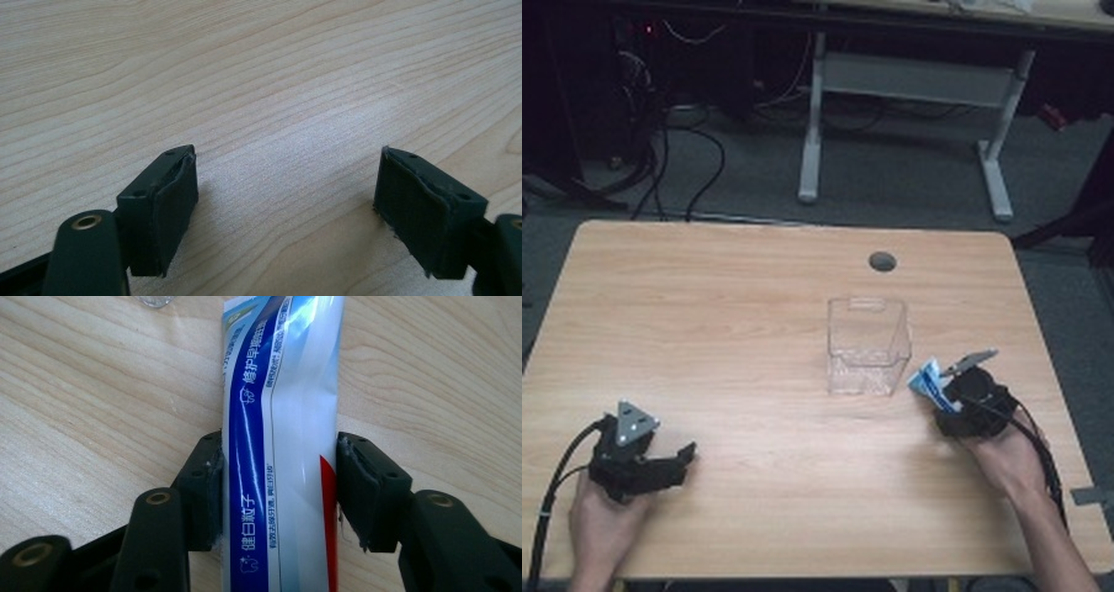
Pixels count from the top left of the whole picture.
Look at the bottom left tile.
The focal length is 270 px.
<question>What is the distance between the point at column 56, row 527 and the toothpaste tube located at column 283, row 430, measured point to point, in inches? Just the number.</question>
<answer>3.5</answer>
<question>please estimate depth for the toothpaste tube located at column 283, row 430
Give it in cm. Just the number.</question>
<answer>8.4</answer>
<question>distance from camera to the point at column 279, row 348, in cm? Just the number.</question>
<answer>8.2</answer>
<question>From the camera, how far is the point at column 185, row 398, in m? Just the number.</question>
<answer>0.112</answer>
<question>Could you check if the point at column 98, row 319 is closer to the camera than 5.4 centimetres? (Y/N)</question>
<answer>N</answer>
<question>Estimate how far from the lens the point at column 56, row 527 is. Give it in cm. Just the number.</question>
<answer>9.7</answer>
